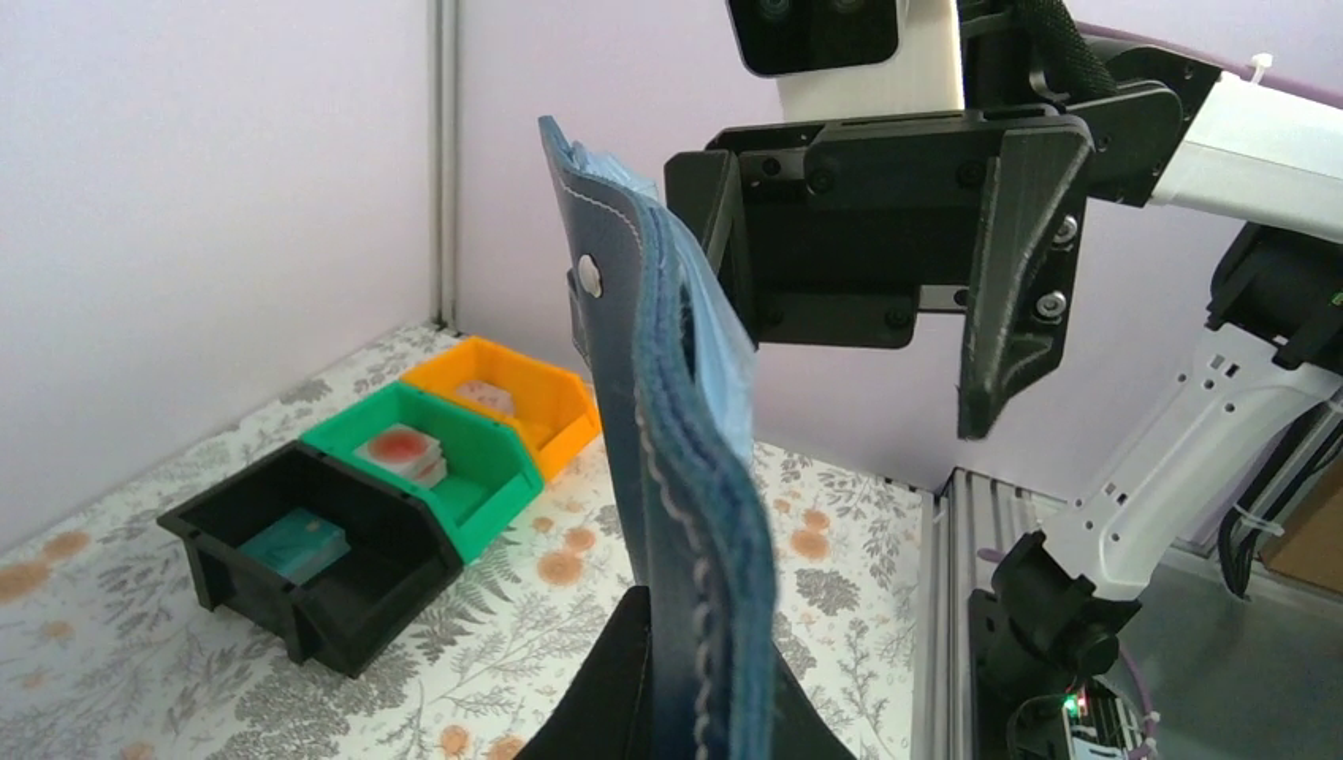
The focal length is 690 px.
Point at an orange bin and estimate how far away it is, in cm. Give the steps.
Position in the image: (551, 418)
Edge pixels: (449, 350), (586, 444)
Apparent size = sqrt((586 - 449)^2 + (444 - 350)^2) = 166 px
Actual size: about 18.4 cm
Depth = focal length * actual size / apparent size = 690 * 18.4 / 166 = 76.5 cm
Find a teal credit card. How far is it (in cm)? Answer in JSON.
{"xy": [300, 545], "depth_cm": 56.2}
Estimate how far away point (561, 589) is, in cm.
59.2
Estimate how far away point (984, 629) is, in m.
0.607
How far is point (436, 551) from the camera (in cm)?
55.1
